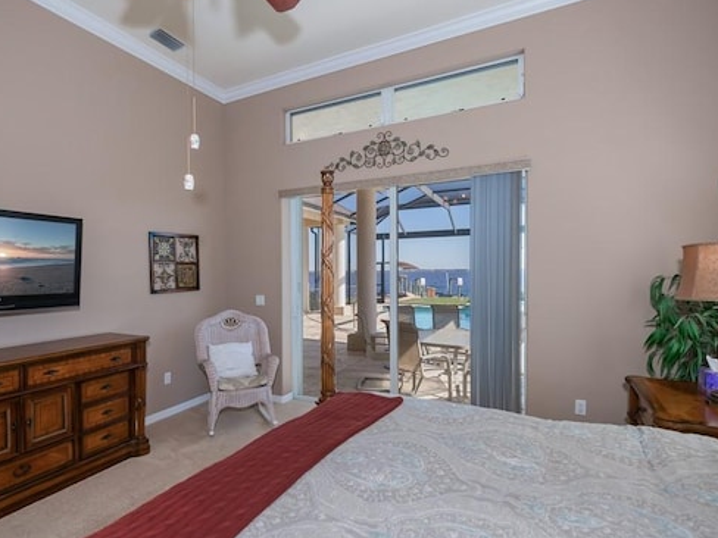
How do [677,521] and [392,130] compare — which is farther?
[392,130]

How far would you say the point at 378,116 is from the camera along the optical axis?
3826mm

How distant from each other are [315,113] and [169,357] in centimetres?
296

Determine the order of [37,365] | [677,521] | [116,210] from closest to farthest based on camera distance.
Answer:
[677,521]
[37,365]
[116,210]

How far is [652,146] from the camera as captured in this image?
2910 mm

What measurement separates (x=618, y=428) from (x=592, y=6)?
2973 millimetres

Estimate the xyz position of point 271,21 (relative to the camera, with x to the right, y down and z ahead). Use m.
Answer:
(-0.74, -2.07, 3.17)

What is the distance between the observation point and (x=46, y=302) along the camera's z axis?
8.54ft

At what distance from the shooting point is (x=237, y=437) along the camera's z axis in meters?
3.25

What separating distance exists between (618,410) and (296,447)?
8.55 ft

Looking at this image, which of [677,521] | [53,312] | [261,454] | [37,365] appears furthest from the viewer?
[53,312]

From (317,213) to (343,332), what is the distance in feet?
4.96

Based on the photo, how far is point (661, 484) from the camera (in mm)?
1342

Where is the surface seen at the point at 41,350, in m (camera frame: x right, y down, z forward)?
(-2.08, 0.53, 2.34)

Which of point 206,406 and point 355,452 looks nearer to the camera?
point 355,452

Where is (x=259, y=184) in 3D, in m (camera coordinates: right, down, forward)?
(-1.13, -0.95, 4.24)

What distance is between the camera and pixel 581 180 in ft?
10.1

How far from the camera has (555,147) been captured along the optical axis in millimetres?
3141

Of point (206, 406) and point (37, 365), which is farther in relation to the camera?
point (206, 406)

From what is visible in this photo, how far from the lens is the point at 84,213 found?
2954 mm

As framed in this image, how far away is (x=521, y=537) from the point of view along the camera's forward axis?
1.03 m

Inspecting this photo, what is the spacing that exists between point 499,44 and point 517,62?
8.2 inches

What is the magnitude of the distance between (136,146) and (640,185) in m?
4.08
